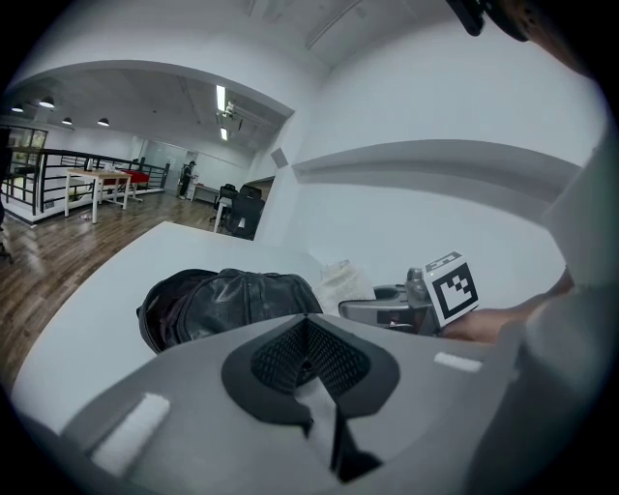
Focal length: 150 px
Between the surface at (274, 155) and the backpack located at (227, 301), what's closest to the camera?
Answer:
Of the backpack located at (227, 301) and the surface at (274, 155), the one nearer the lens is the backpack located at (227, 301).
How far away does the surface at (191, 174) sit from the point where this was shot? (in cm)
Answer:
The surface at (191, 174) lies at roughly 406.7 cm from the camera.
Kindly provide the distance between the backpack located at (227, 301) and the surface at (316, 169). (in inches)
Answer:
Straight-line distance, the backpack located at (227, 301) to the surface at (316, 169): 54.6 in.
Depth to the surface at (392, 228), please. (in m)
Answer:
The surface at (392, 228) has a depth from the camera of 0.649 m.
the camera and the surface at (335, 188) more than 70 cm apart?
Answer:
Yep
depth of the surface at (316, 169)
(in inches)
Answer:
Seen from the camera, the surface at (316, 169) lies at a depth of 52.4 in.
